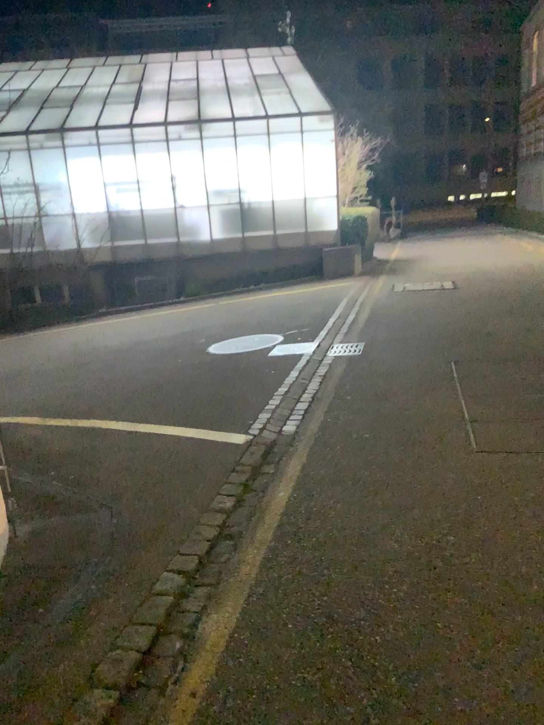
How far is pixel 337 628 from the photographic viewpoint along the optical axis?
2.25 metres

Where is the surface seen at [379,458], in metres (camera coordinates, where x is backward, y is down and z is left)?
(-3.72, 0.64, -0.67)

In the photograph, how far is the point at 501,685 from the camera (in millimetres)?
1918

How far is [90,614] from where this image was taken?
244 cm

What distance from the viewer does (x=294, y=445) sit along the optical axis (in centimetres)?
410

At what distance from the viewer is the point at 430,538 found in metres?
2.79

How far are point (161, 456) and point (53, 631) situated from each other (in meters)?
1.75

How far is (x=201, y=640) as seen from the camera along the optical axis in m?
2.27

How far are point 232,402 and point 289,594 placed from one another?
256 cm

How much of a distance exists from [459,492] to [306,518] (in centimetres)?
82

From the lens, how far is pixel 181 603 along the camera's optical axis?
8.18 ft

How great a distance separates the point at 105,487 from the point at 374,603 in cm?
187

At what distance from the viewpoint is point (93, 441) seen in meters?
4.38

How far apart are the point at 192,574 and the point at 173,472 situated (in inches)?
44.7

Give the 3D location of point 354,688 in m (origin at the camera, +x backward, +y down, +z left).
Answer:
(-1.97, 1.09, -0.27)

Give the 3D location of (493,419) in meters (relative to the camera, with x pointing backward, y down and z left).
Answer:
(-4.16, 0.45, -1.53)

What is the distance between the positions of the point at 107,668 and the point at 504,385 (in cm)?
371

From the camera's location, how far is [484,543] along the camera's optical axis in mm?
2699
